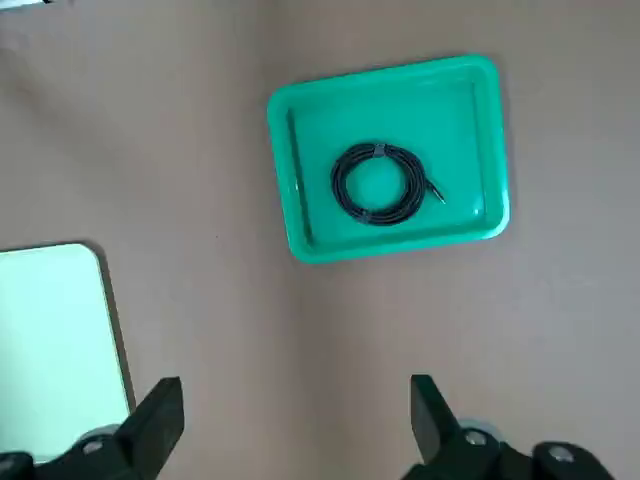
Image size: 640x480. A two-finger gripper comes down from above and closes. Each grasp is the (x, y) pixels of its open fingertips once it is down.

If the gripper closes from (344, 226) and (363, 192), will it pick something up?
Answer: Yes

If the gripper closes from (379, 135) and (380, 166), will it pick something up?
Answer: Yes

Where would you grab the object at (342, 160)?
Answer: [[373, 136], [375, 166]]

